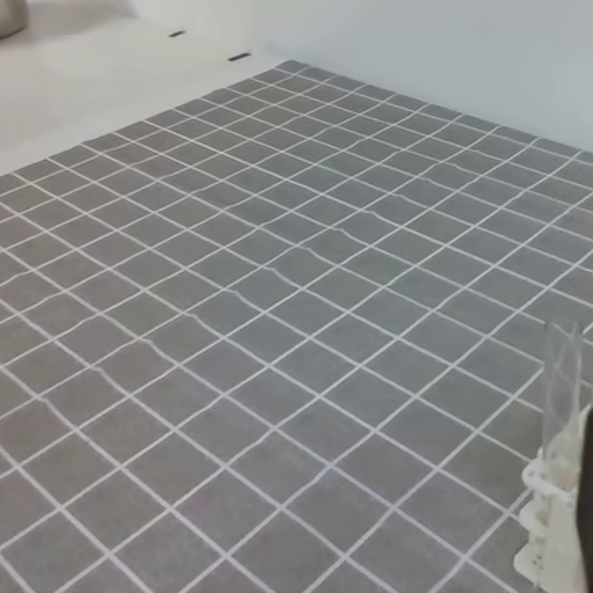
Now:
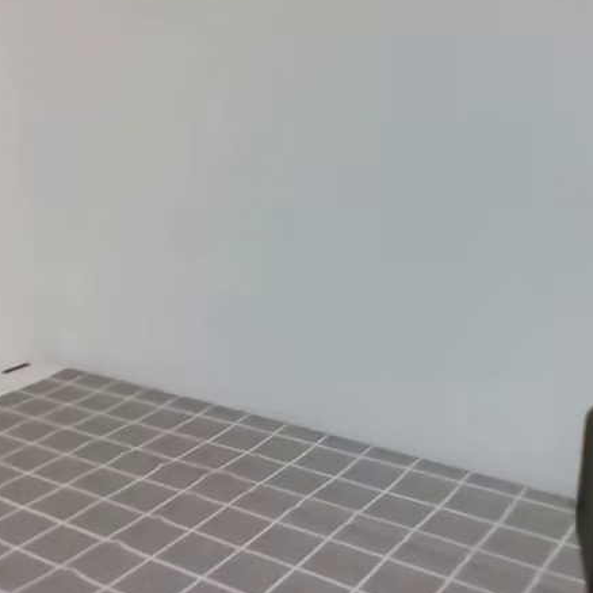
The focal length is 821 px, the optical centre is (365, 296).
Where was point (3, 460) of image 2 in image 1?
[258, 140]
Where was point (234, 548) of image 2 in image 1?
[469, 226]
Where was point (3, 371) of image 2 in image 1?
[229, 59]
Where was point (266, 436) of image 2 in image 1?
[481, 135]
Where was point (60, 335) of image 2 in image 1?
[282, 27]
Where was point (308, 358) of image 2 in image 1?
[529, 63]
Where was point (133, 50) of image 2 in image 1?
out of view
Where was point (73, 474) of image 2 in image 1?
[321, 155]
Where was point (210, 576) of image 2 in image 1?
[452, 244]
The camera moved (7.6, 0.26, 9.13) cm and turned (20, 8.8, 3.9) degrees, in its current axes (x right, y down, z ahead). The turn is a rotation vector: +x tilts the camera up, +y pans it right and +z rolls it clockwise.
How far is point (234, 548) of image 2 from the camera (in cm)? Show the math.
In image 1: (469, 226)
Lens distortion: small
With the camera's turn undone = (469, 226) rotated by (-20, -8.8, -3.9) degrees = (347, 515)
Disparity in x = 347 − 234 = 113 px
Pixels from centre = 347 − 365 = -18 px
Depth = (focal length × move right − pixels from centre × move ahead) / disparity = (821 × 7.6 − (-18) × 9.13) / 113 = (6239.6 − (-164.34)) / 113 = 6403.94 / 113 = 56.7 cm
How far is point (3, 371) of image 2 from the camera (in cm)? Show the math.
In image 1: (229, 59)
Lens distortion: small
With the camera's turn undone = (229, 59) rotated by (-20, -8.8, -3.9) degrees = (95, 363)
Disparity in x = 95 − 3 = 92 px
Pixels from centre = 95 − 365 = -270 px
Depth = (focal length × move right − pixels from centre × move ahead) / disparity = (821 × 7.6 − (-270) × 9.13) / 92 = (6239.6 − (-2465.1)) / 92 = 8704.7 / 92 = 94.6 cm
